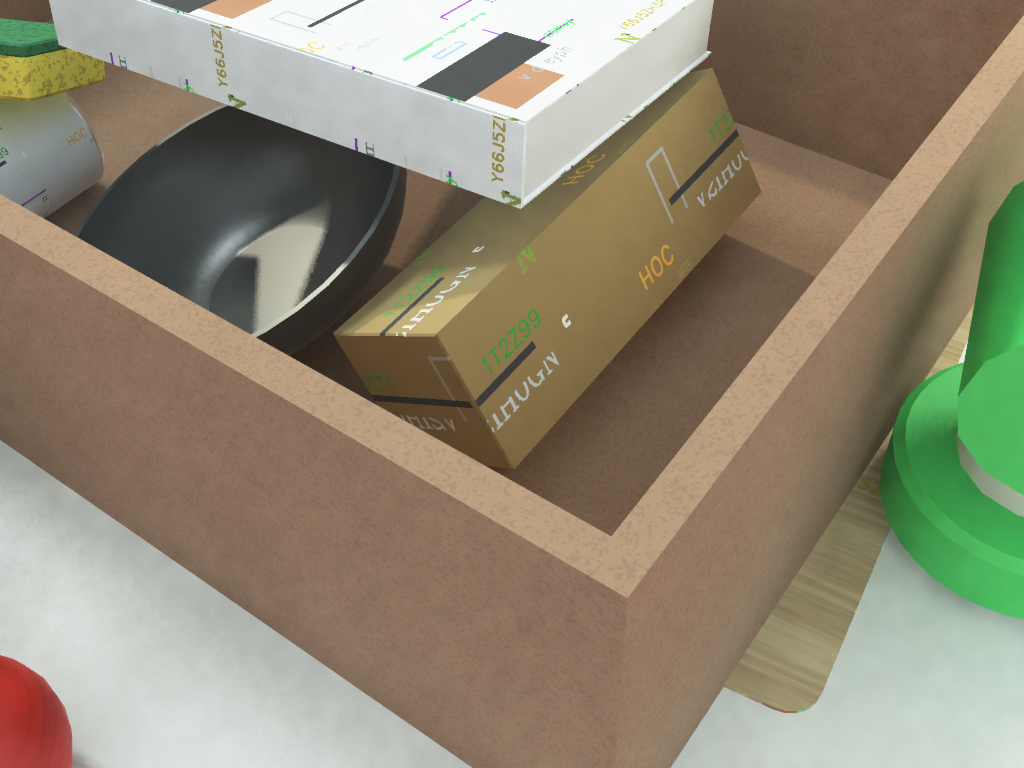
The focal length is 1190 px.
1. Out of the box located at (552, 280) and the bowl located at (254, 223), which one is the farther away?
The bowl
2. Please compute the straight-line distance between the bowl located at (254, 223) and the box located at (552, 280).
~197 millimetres
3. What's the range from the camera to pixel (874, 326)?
~387 millimetres
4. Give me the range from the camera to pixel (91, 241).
~582 millimetres
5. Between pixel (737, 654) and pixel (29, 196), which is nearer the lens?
Pixel (737, 654)
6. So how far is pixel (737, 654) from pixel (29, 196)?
~411 millimetres
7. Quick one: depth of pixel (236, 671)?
~458 millimetres
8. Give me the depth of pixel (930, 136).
~390 millimetres
